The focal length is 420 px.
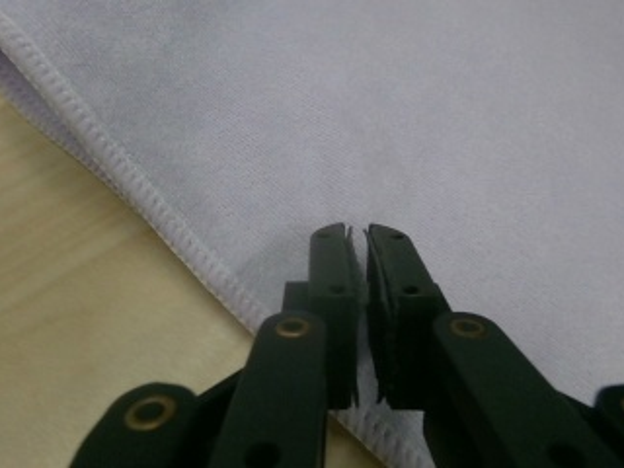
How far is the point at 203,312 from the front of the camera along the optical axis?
0.109 m

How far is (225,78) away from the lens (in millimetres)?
128

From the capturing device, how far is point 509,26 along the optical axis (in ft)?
0.638

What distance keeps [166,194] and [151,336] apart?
0.036 meters

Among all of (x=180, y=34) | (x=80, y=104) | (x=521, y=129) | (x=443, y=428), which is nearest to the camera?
(x=443, y=428)

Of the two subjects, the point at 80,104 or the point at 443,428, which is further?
the point at 80,104

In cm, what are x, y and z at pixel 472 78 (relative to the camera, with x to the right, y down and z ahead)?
(6.7, -6.4, 17.4)

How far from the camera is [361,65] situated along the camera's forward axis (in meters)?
0.158

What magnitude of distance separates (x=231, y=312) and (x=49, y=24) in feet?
0.274

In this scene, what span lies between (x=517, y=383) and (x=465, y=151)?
117mm

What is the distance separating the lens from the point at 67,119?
0.094 meters

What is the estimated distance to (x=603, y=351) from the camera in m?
0.125

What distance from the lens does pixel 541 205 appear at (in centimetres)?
15.8

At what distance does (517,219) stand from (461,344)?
0.100 m

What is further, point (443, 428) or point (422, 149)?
point (422, 149)

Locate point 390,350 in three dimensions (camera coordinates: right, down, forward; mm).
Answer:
(15, 22, 78)

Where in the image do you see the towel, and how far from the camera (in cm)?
(506, 125), 17.0 cm

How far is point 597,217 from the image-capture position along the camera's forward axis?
0.162 metres
